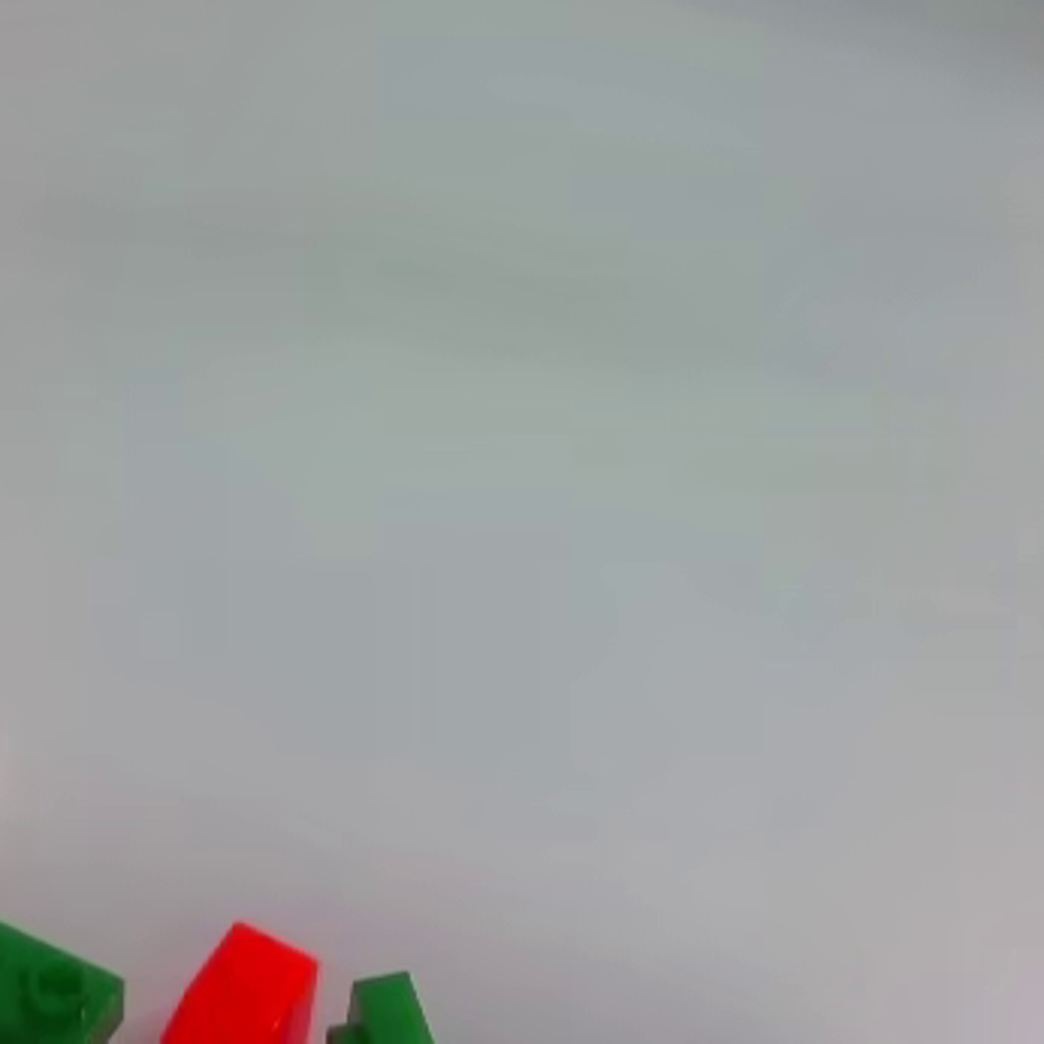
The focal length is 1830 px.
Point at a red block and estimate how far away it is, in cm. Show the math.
Pixel: (251, 991)
Edge pixels: (191, 983), (315, 983)
Apparent size = 315 - 191 = 124 px
True size: about 1.9 cm
Distance = focal length * true size / apparent size = 1830 * 1.9 / 124 = 28.0 cm
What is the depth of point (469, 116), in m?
0.587
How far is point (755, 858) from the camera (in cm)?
34.1
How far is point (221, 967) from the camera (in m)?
0.286
